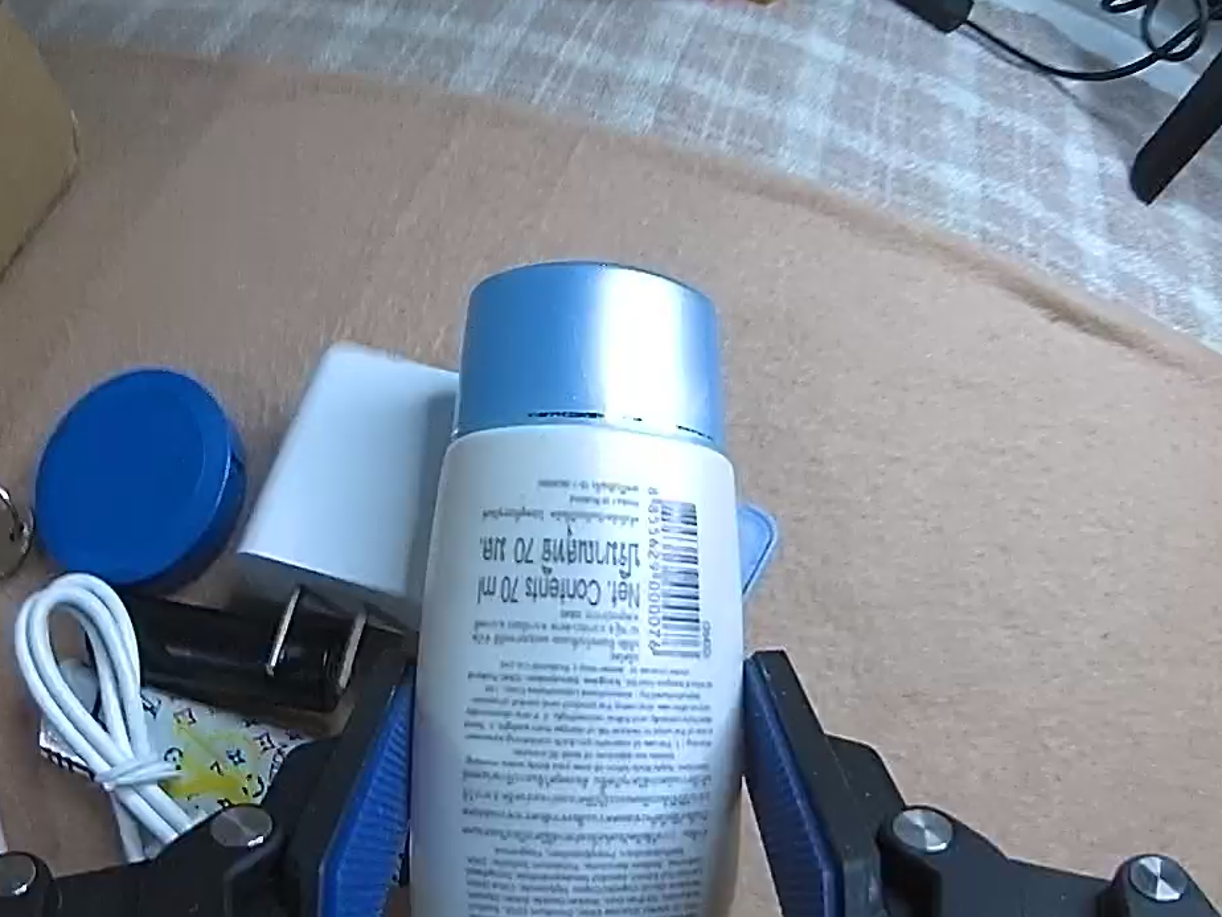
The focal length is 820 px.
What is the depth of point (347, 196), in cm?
19.8
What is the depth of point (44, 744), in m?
0.131
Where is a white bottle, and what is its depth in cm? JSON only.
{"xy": [578, 675], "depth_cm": 9.8}
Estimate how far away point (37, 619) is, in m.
0.120
